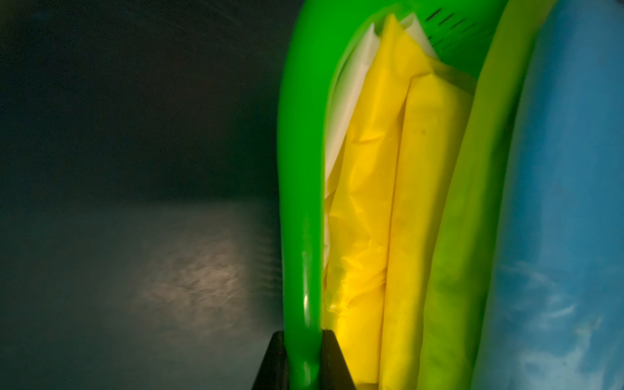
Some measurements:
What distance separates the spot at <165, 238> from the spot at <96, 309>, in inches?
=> 2.2
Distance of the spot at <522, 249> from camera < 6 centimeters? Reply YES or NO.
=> NO.
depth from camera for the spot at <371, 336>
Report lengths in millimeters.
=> 138
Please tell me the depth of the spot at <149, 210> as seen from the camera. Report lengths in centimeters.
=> 13.2
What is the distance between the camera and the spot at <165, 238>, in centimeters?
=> 14.0
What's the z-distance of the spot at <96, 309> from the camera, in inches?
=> 5.3
